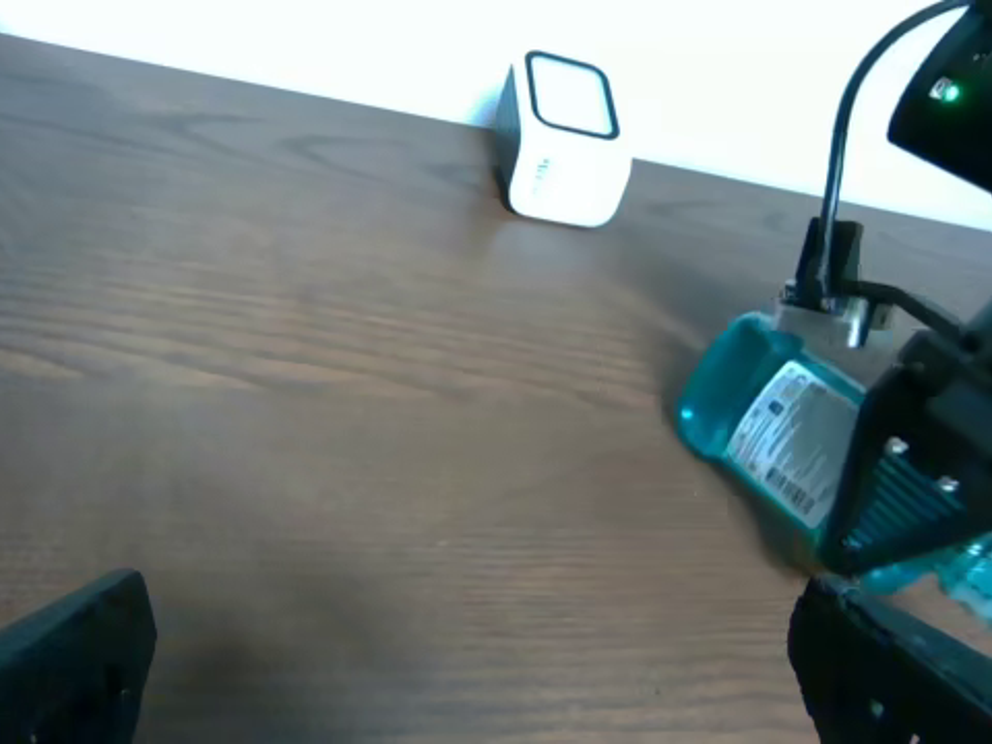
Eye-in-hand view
Please find the distance between the mouthwash bottle located at (767,404) and the gripper's fingertips. Use cm.
=> about 26.3 centimeters
Do you need to move left to be aligned with the white barcode scanner located at (567,162)?
=> no
What is the depth gap between the gripper fingertips and the white barcode scanner located at (567,162), along the approach direction only, in cm?
=> about 42.0 centimeters
